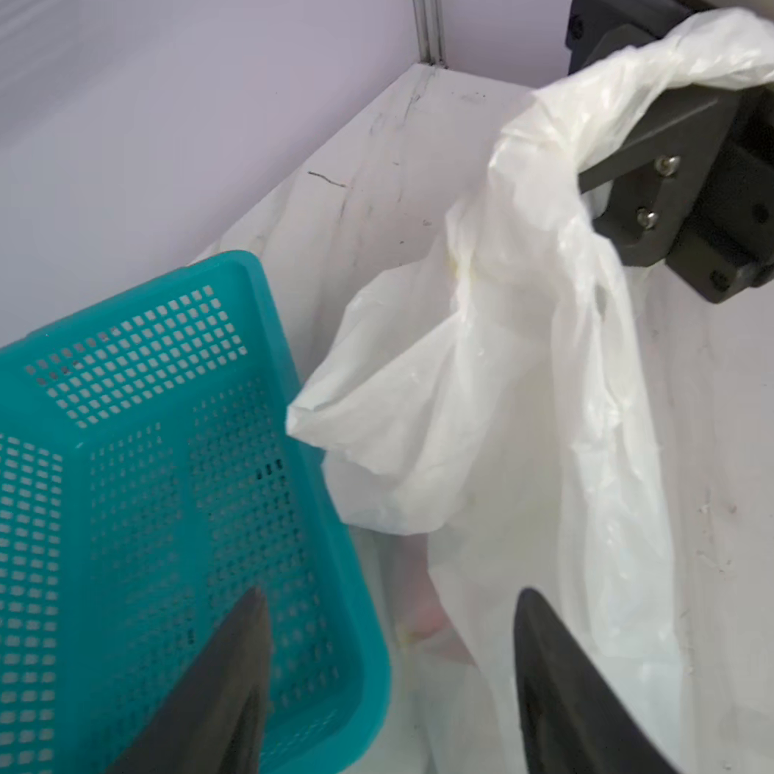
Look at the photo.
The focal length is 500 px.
Taking max over x of the image's centre point and the blue-green basket at [126, 494], which would be picked, the centre or the object? the centre
Scanning sideways across the image, starting from which edge, right or left, would the blue-green basket at [126, 494] turn up sooner? left
